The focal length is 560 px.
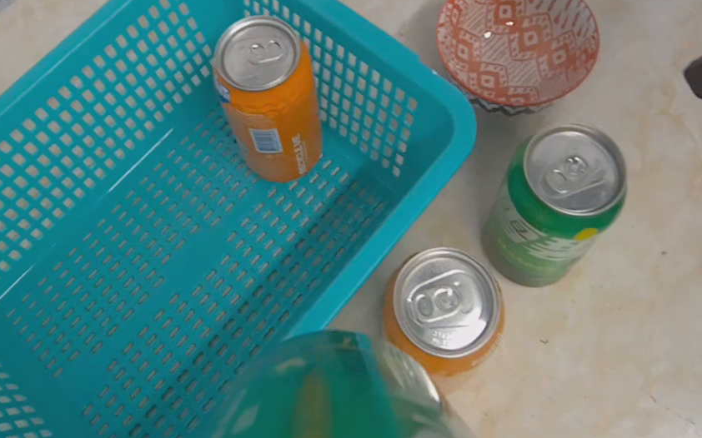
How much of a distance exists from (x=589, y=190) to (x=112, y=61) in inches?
12.75

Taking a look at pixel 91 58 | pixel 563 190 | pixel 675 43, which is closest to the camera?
pixel 563 190

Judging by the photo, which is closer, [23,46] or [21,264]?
[21,264]

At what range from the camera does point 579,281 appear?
0.40 metres

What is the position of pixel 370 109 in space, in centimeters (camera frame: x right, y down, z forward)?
(1.3, -7.2, 38.9)

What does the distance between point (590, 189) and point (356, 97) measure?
16.4cm

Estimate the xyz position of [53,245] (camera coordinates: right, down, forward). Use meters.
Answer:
(-0.232, 0.019, 0.424)

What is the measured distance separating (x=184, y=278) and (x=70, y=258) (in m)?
0.09

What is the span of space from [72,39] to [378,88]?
0.21 m

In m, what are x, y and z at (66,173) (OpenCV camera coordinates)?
(-0.215, -0.032, 0.408)

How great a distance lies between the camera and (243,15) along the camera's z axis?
42.5 cm

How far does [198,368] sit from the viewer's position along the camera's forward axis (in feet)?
1.27

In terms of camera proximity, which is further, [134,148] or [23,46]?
[23,46]

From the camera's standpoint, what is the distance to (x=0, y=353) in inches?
15.41

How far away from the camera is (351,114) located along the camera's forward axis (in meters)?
0.41

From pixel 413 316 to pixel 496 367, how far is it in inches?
5.05

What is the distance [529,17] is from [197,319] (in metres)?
0.34

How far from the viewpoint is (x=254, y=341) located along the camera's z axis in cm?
39.2

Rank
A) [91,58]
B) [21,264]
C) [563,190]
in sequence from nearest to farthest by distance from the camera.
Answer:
1. [563,190]
2. [91,58]
3. [21,264]

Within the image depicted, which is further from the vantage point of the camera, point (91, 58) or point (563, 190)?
point (91, 58)

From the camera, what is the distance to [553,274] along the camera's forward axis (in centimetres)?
37.0

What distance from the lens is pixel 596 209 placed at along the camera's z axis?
0.30 m

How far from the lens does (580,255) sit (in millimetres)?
341
